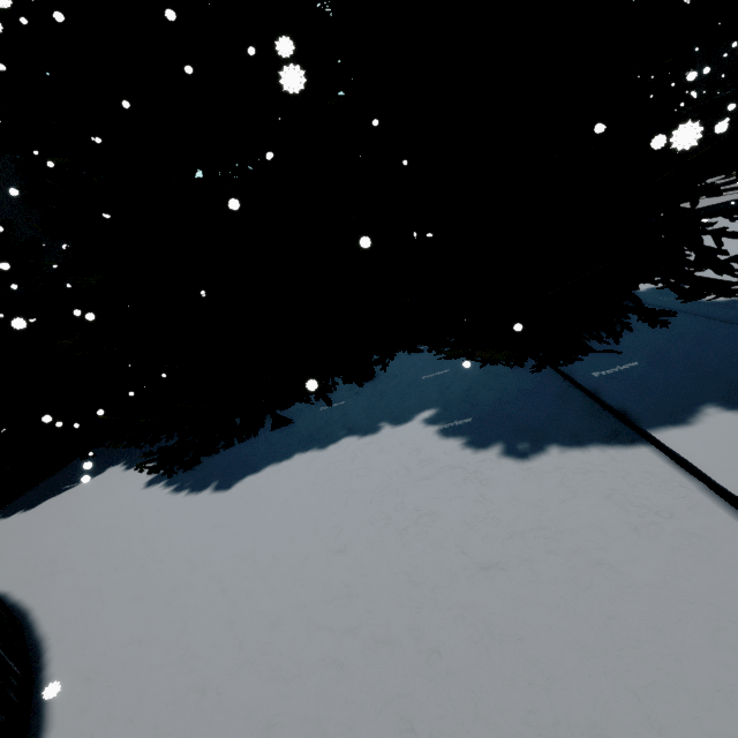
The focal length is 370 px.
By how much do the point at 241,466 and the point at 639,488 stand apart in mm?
6461

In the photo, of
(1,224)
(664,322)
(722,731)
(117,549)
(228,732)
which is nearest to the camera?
(722,731)

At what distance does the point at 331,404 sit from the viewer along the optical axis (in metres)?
8.31

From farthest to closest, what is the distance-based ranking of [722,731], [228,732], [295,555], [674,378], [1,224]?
[1,224]
[674,378]
[295,555]
[228,732]
[722,731]

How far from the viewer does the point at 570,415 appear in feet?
16.8

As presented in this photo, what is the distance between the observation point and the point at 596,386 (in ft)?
17.4

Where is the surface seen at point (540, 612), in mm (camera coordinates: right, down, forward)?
(1316, 1874, 2836)

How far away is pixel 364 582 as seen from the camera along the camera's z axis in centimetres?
366

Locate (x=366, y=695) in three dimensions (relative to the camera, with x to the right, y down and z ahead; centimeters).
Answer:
(-2, 241, 272)

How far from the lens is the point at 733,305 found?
21.5ft

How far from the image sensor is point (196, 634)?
12.4 ft

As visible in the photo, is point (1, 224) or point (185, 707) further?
point (1, 224)

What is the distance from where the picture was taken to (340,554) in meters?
4.16

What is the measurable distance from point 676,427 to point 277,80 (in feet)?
24.8

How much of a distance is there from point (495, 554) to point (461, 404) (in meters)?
3.35

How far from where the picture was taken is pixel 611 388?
5.14m

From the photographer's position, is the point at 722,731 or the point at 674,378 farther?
the point at 674,378

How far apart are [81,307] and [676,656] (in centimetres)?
1137

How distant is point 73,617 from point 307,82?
8.83 m

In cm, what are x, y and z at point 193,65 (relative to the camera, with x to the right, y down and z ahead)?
(-319, -551, 669)

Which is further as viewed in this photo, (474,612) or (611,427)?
(611,427)

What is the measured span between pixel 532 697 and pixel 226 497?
5.31m

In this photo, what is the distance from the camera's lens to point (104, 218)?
626 centimetres
